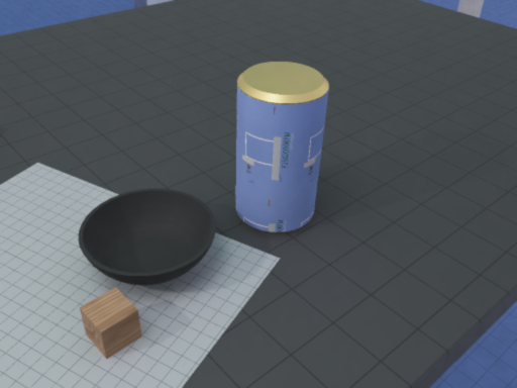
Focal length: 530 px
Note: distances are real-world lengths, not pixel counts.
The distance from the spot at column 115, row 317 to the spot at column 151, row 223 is 0.112 m.
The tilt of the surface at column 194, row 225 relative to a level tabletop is 52 deg.
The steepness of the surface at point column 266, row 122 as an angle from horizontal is 90 deg.
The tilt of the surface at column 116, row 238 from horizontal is 38 deg.
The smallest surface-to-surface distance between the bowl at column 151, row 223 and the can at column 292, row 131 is 0.031 m.
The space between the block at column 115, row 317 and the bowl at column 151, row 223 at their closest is 0.008 m.
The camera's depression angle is 36 deg.
